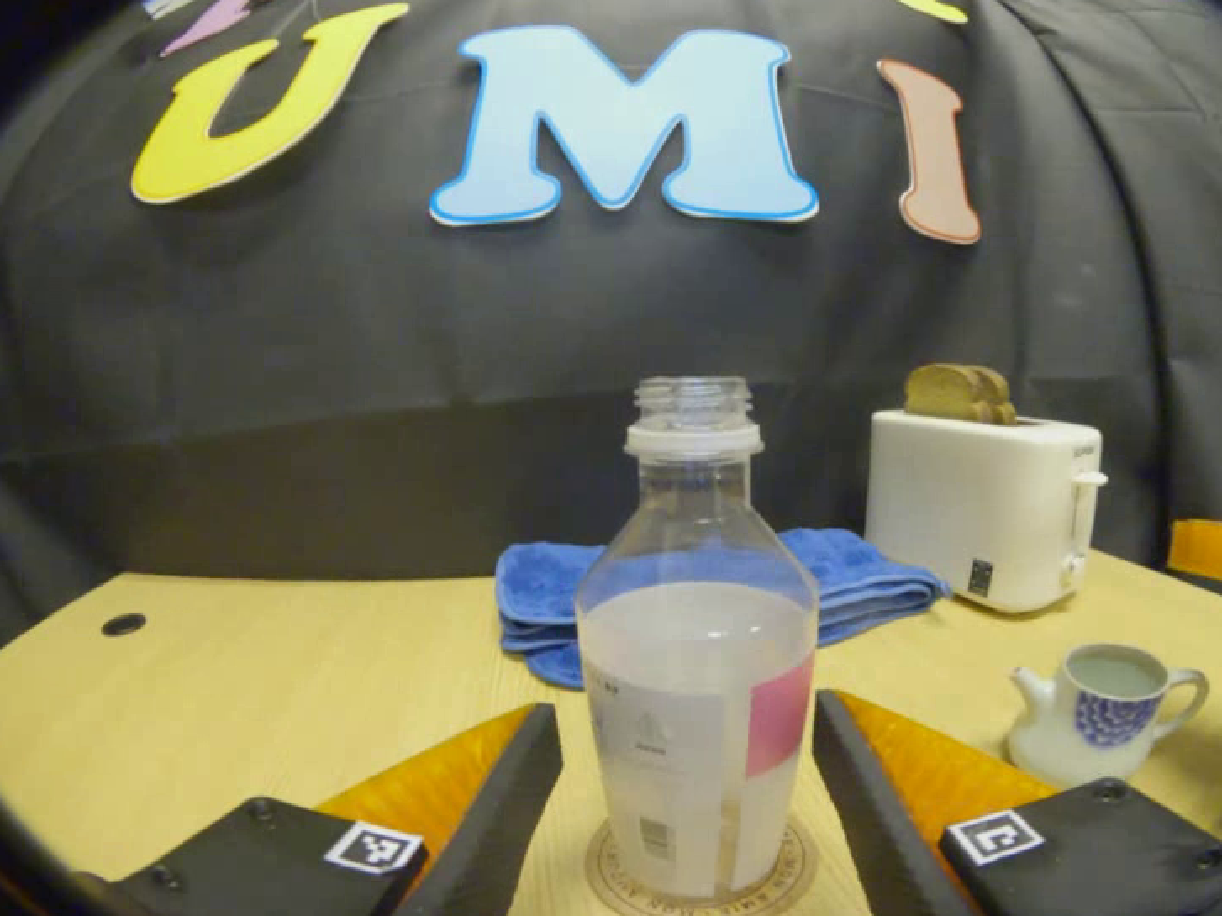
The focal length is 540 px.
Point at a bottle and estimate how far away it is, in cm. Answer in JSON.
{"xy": [693, 594], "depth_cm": 11.2}
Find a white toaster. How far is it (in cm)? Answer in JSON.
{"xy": [984, 488], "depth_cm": 38.5}
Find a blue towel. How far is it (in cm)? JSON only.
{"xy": [873, 589], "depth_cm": 37.6}
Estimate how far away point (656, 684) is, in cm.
11.0
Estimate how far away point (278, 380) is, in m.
0.432
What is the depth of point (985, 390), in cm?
41.8
